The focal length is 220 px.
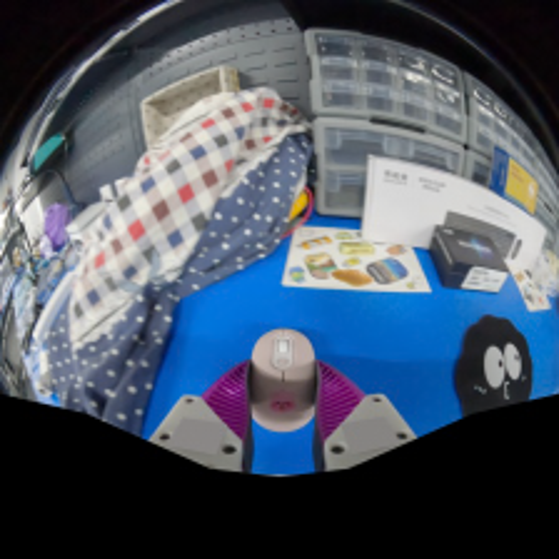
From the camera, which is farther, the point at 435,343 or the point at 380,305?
the point at 380,305

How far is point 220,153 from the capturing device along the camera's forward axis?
24.2 centimetres

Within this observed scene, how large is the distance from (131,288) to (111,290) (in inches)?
1.27

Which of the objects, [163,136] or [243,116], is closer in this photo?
[243,116]

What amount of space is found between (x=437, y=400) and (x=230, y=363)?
22.8 cm

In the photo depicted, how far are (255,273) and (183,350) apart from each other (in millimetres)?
148

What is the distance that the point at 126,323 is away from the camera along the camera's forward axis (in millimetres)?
212

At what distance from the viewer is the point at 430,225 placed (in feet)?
0.950

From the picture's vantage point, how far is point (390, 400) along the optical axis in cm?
16.6

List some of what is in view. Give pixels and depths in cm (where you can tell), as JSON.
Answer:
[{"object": "flat leaflet", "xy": [355, 255], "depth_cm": 32.2}, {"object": "dark box", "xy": [470, 248]}, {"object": "beige computer mouse", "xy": [283, 375], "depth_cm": 12.1}, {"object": "white box", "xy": [450, 213], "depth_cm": 26.1}, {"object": "plaid cloth", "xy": [188, 200], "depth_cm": 23.4}, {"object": "polka-dot cloth", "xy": [113, 350], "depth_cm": 18.4}]

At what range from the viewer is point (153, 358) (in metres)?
0.201

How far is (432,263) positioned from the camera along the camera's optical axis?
297 mm

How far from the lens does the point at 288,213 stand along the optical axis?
1.061 ft

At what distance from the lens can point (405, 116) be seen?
0.231 meters

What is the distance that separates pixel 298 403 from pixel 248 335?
12.6 cm

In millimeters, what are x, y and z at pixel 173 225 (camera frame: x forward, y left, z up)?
(233, 127, 63)

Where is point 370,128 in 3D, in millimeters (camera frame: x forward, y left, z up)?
(267, -146, 243)

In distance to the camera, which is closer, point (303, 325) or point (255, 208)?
point (303, 325)
